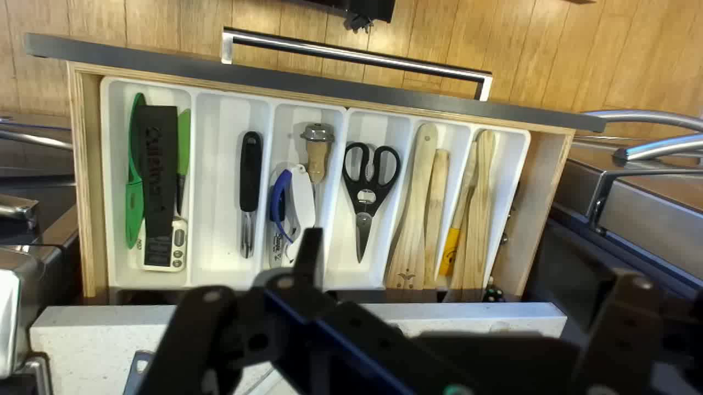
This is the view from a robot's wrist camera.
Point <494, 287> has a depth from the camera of 0.685 m.
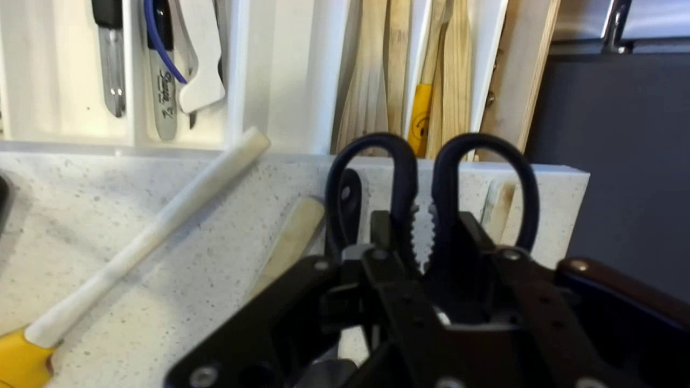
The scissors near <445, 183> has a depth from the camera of 0.162 m.
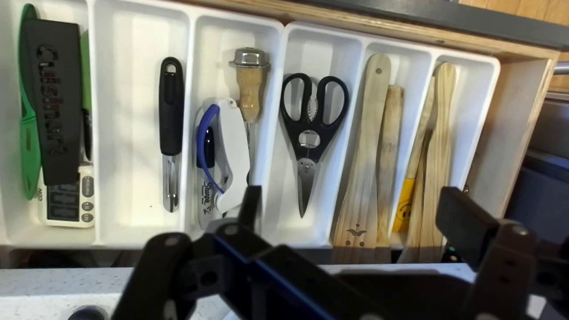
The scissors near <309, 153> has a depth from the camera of 0.422 m.
